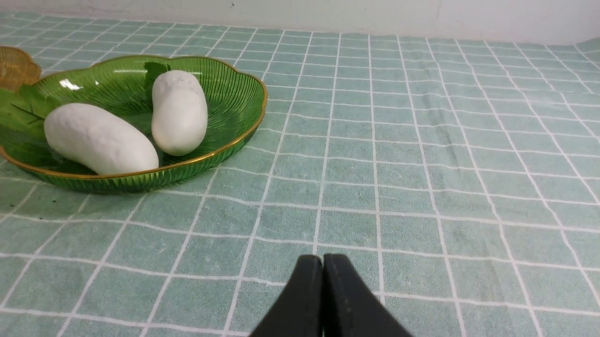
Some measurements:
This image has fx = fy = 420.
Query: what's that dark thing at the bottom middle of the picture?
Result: it's the black gripper of the robot or hand-held tool.
Query: From the camera's point of view, which is nearer: the green plate at (234,88) or the spot at pixel (578,298)?
Result: The spot at pixel (578,298)
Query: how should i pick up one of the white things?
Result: grip it gently around its middle
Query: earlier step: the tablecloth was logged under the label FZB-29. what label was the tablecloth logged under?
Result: FZB-29
Query: How much distance separates the camera from the spot at pixel (246,116), in cm?
Result: Approximately 45.4 cm
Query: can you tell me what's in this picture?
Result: a green dish with a gold rim holds two plump white objects on a pale green checked cloth, with part of a brownish item at the left edge and a dark gripper in front.
Query: Is the spot at pixel (482,22) at a shallower depth than the spot at pixel (547,262)? Yes or no?
Result: No
Query: Tell me the distance from the viewpoint to the spot at pixel (289,307). In cm, please.
Result: Approximately 8.6 cm
